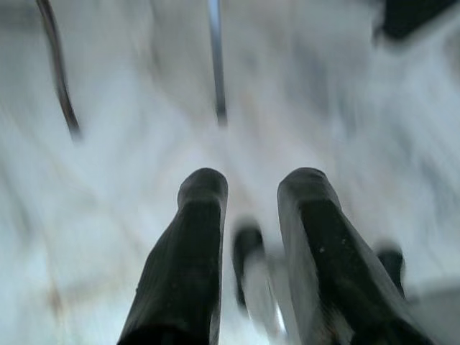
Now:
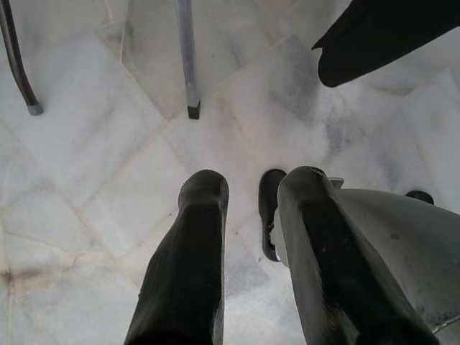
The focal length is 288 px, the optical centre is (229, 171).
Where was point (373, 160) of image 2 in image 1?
[386, 124]
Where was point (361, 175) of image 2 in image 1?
[380, 138]
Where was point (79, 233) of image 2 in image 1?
[128, 242]
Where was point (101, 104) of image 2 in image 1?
[135, 114]
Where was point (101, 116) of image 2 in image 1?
[136, 124]
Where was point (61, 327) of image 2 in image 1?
out of view
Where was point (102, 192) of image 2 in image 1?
[146, 195]
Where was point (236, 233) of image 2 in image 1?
hidden
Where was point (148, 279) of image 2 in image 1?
on the gripper
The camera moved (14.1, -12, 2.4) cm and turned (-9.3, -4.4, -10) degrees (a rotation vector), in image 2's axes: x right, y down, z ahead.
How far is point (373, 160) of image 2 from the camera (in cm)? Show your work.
Same point in image 1: (386, 124)
Lens distortion: small
Without the rotation = (386, 124) rotated by (9.3, 4.4, 10) degrees = (433, 104)
Shift in x = 433 - 373 = 60 px
Pixels from centre = 433 - 229 = 204 px
Depth = (focal length × move right - pixels from centre × move ahead) / shift = (288 × 14.1 - 204 × 2.4) / 60 = (4060.8 - 489.6) / 60 = 3571.2 / 60 = 59.5 cm
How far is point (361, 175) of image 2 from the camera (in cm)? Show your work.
Same point in image 1: (380, 138)
Lens distortion: small
Without the rotation = (380, 138) rotated by (9.3, 4.4, 10) degrees = (422, 118)
Shift in x = 422 - 361 = 61 px
Pixels from centre = 422 - 229 = 193 px
Depth = (focal length × move right - pixels from centre × move ahead) / shift = (288 × 14.1 - 193 × 2.4) / 61 = (4060.8 - 463.2) / 61 = 3597.6 / 61 = 59.0 cm
